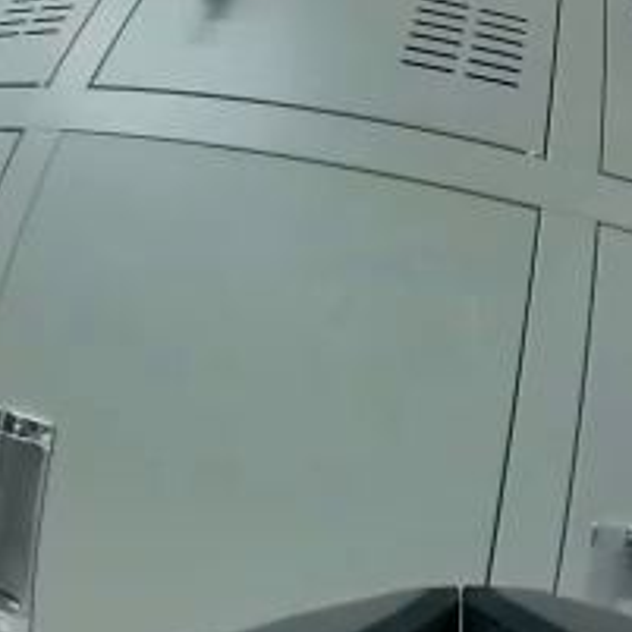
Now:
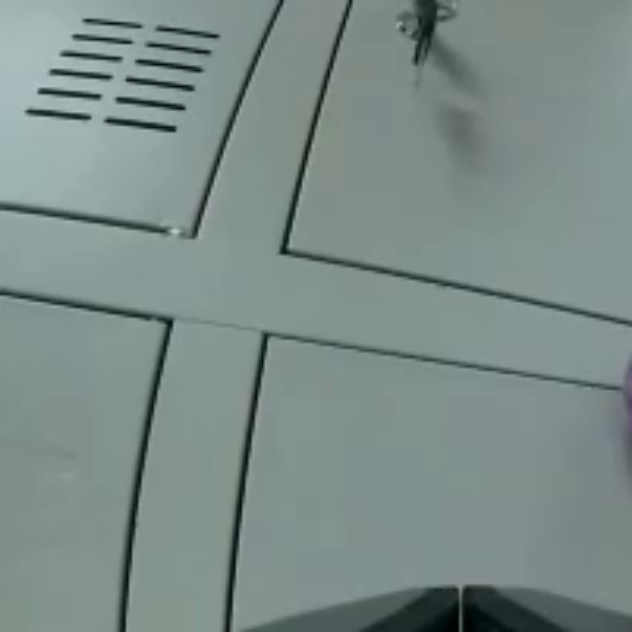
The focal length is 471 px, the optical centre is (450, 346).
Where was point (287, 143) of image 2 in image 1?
[591, 101]
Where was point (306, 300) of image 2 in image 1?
[620, 205]
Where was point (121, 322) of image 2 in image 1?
[505, 207]
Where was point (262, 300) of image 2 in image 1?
[593, 202]
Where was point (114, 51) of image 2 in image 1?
[455, 24]
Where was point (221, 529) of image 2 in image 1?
[580, 343]
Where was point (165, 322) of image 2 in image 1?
[534, 209]
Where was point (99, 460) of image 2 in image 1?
[500, 294]
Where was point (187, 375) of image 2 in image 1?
[553, 246]
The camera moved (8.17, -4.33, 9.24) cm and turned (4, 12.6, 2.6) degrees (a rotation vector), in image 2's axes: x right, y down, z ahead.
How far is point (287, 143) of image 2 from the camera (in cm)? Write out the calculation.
In image 1: (591, 101)
Lens distortion: too large to triangulate
Depth ~ 17.2 cm
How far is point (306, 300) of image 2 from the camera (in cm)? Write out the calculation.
In image 1: (620, 205)
Lens distortion: too large to triangulate
Depth ~ 15.9 cm
